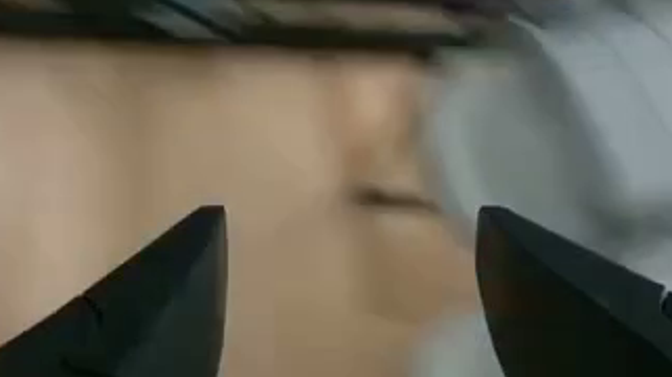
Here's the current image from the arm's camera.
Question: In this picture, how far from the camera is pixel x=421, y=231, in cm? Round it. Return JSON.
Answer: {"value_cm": 45}

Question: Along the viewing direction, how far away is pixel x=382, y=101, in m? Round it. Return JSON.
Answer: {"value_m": 0.49}

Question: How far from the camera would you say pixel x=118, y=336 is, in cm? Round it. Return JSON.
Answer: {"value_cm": 6}

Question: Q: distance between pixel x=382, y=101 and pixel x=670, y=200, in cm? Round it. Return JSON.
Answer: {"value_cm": 25}

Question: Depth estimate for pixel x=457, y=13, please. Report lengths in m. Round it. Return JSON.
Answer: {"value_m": 0.55}

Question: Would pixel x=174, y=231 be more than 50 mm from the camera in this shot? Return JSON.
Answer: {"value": true}

